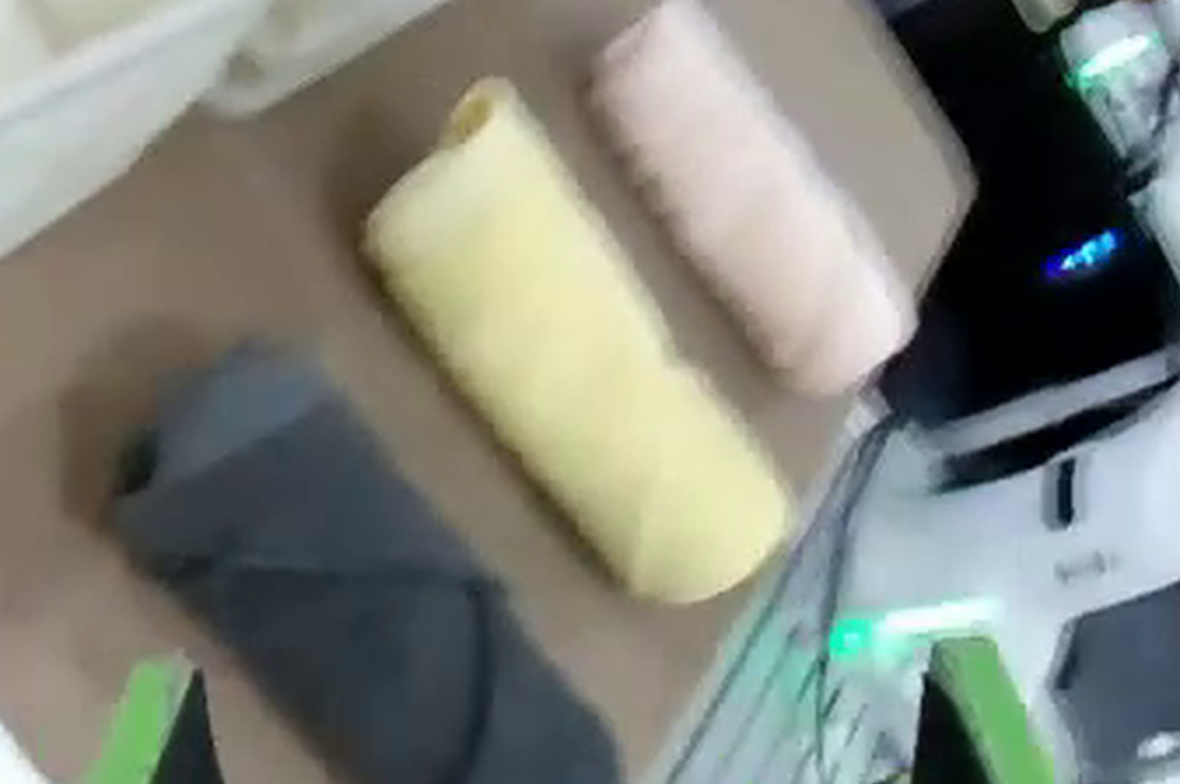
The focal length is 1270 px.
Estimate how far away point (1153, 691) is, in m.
2.284
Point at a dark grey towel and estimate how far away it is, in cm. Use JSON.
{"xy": [264, 505], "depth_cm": 36.3}
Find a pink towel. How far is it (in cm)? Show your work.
Position in the image: (772, 232)
Endpoints: (623, 35), (875, 371)
Apparent span = sqrt((875 - 623)^2 + (371 - 35)^2) = 420 px
Real span ≈ 21.7 cm
Distance from the camera = focal length * real span / apparent span = 1270 * 21.7 / 420 = 65.6 cm
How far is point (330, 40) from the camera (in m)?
0.478
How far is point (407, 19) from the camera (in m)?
0.556
